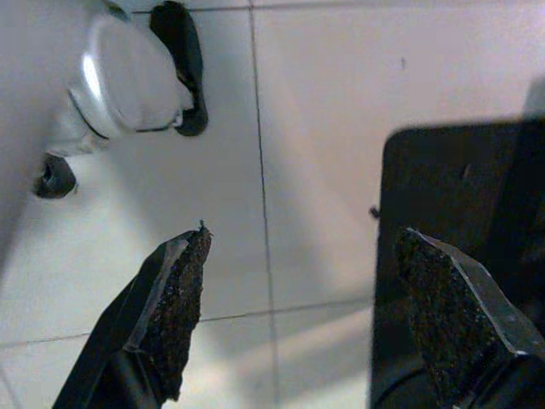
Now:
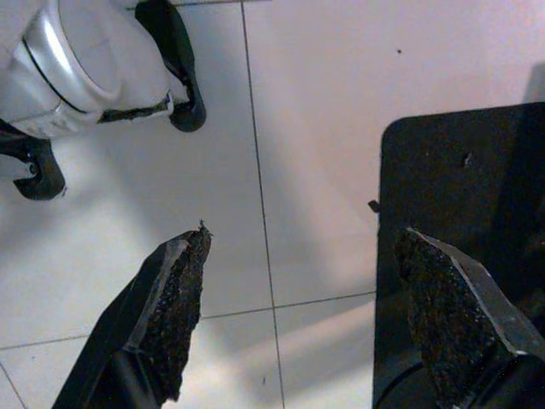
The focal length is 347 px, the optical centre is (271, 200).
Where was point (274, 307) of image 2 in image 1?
[272, 310]
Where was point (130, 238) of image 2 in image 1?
[132, 238]
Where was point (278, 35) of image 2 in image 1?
[285, 42]
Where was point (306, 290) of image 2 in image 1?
[305, 295]
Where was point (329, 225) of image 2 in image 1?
[330, 230]
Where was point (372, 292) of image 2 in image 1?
[371, 298]
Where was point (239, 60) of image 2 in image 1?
[246, 65]
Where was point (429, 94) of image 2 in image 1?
[431, 104]
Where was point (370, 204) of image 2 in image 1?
[370, 210]
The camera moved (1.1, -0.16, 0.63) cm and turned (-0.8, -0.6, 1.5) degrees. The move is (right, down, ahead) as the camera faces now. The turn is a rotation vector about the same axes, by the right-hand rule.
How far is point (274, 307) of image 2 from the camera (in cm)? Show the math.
Same point in image 1: (272, 310)
Lens distortion: small
With the camera's turn undone = (272, 310) rotated by (0.8, 0.6, -1.5) degrees = (278, 305)
Disparity in x = 278 − 274 = 4 px, too small to triangulate
Estimated depth ≈ 74.2 cm
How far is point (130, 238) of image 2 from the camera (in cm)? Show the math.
Same point in image 1: (132, 238)
Lens distortion: small
With the camera's turn undone = (132, 238) rotated by (0.8, 0.6, -1.5) degrees = (137, 237)
Disparity in x = 137 − 130 = 7 px, too small to triangulate
Estimated depth ≈ 64.7 cm
